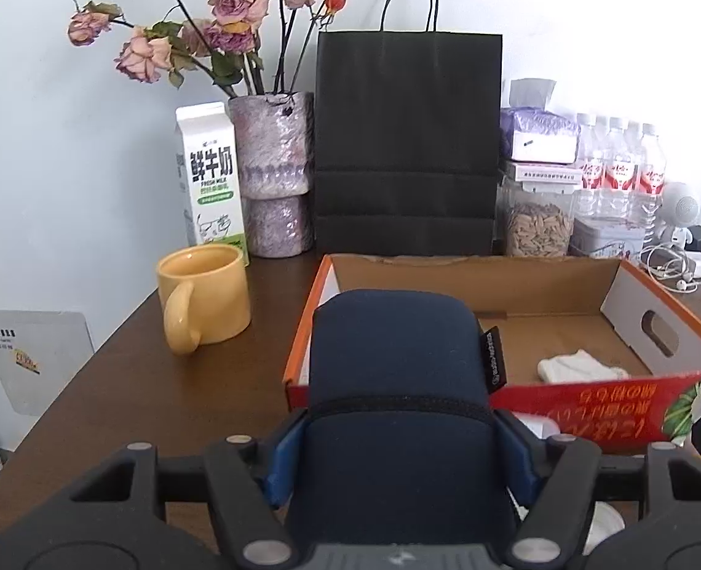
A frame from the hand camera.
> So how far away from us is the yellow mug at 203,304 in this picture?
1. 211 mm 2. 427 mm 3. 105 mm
2
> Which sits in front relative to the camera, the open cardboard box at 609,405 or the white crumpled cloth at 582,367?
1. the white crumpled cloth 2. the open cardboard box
2
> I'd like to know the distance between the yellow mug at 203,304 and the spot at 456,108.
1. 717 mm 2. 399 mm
2
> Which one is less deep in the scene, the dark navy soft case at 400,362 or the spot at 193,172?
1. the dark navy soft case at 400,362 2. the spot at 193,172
1
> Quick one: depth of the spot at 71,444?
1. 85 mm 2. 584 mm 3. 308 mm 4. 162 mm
3
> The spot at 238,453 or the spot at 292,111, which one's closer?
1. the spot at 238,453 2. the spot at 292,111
1
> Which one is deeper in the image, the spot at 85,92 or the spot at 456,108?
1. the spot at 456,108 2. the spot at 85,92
2
